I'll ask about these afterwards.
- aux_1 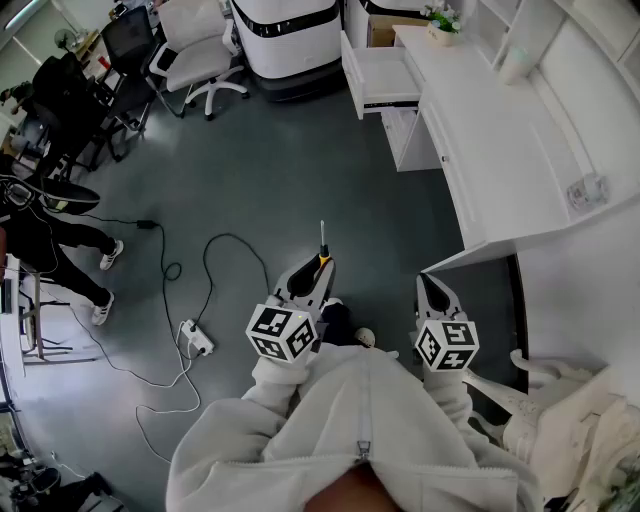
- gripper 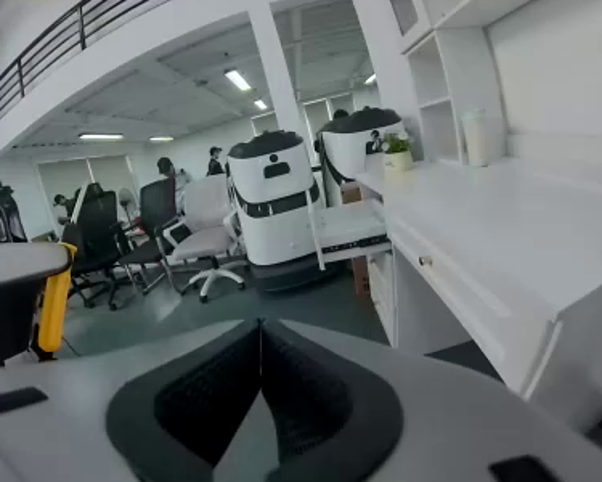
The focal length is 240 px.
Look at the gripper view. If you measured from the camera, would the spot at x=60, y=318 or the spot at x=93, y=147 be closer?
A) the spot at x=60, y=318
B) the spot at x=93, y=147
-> A
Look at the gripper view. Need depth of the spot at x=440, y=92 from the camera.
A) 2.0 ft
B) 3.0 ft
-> B
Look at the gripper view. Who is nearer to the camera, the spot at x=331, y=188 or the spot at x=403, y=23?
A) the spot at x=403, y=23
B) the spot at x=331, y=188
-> A
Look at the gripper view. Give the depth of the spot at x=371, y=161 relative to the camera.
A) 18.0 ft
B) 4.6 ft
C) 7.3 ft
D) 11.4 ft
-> B
